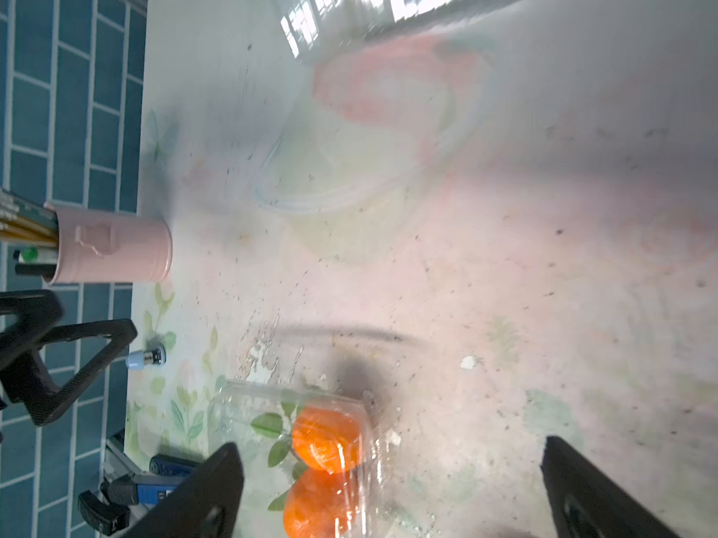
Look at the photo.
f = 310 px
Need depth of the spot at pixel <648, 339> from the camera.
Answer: 16.6 centimeters.
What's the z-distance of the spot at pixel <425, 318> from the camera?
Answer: 24.7 centimeters.
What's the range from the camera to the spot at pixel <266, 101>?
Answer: 36.9 centimeters.
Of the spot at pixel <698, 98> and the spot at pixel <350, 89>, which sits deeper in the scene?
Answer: The spot at pixel <350, 89>.
